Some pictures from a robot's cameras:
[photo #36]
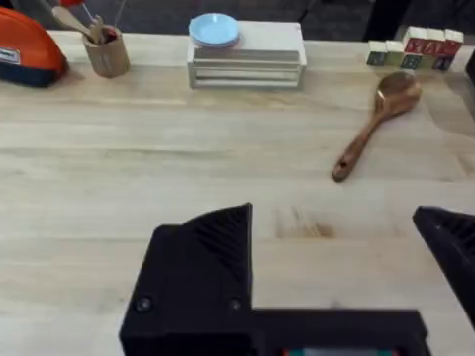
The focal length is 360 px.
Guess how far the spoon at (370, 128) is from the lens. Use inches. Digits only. 21.1
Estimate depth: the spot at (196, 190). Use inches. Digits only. 19.2
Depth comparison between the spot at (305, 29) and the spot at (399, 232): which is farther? spot at (305, 29)
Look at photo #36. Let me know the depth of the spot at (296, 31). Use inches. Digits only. 24.1
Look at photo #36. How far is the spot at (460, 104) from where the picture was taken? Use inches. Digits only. 23.3
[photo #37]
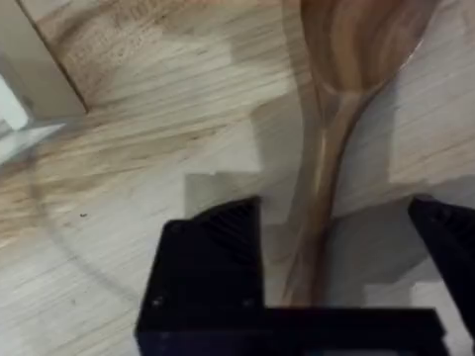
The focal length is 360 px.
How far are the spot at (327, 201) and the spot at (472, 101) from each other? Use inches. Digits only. 3.8
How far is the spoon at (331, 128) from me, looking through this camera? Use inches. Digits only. 7.2
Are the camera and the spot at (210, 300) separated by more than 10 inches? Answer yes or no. No.
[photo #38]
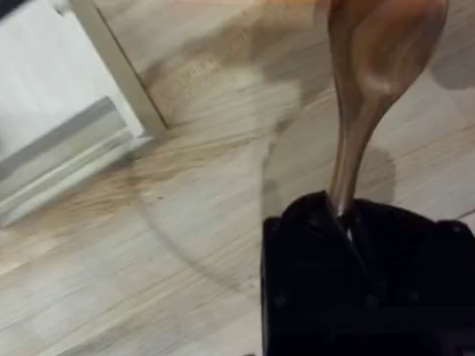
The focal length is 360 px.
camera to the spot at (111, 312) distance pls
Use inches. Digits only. 13.5
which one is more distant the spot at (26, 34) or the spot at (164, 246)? spot at (164, 246)
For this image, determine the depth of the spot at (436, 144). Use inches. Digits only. 11.3
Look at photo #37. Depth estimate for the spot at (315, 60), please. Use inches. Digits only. 7.1
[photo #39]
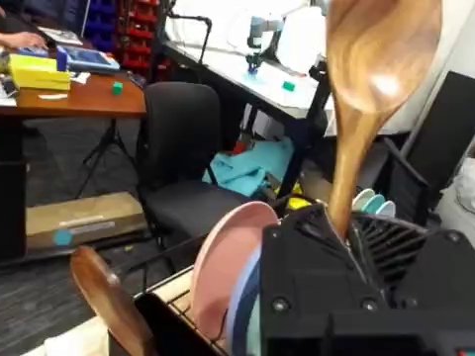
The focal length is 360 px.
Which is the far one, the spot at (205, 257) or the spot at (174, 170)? spot at (174, 170)
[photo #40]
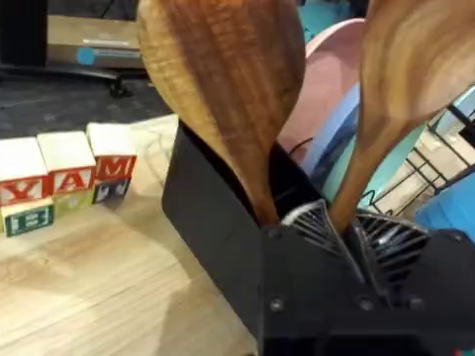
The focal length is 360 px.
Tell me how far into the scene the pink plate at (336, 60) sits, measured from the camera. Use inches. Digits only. 14.5
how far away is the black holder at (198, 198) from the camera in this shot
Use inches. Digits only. 8.7
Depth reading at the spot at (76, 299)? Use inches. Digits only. 9.8
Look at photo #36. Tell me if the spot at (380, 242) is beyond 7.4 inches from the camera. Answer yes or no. Yes.
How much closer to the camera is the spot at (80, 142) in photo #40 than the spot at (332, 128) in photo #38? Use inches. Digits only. 1.6
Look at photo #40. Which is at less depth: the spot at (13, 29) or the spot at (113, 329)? spot at (113, 329)
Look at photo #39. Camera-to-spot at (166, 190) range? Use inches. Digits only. 63.3
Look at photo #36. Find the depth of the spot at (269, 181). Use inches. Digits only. 19.6
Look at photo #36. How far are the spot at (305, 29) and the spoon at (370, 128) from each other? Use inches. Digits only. 71.1
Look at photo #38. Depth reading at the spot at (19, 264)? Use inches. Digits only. 13.6
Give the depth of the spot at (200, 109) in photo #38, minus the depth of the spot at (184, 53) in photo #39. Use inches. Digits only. -63.4
